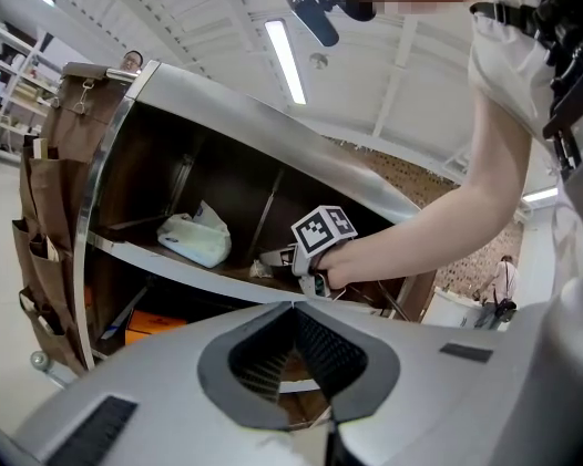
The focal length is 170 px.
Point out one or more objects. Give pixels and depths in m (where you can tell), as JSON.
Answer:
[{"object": "white bag", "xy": [195, 239], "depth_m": 0.315}, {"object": "brown hanging organiser", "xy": [49, 217]}]

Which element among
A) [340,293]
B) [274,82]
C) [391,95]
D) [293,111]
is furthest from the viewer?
[293,111]

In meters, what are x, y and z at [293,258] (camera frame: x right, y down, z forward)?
(0.003, 0.049, 0.316)

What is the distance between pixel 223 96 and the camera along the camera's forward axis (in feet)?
0.63

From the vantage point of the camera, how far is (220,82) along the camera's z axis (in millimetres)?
2083

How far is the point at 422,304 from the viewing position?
0.55 m

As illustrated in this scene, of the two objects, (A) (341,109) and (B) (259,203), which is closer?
(B) (259,203)

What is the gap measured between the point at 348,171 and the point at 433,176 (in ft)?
8.79

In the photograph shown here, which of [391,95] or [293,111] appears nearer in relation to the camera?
[391,95]

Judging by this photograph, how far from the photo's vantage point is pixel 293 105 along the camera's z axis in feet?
7.60

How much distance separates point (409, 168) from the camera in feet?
6.69

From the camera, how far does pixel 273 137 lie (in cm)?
23.2

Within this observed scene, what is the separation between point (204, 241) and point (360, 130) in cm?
271.2

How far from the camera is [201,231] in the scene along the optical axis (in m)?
0.32

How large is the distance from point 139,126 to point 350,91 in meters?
2.38

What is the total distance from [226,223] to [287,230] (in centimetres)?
25.0

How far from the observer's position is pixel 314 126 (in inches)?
91.00

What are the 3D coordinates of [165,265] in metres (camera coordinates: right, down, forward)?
(-0.213, 0.058, 0.242)
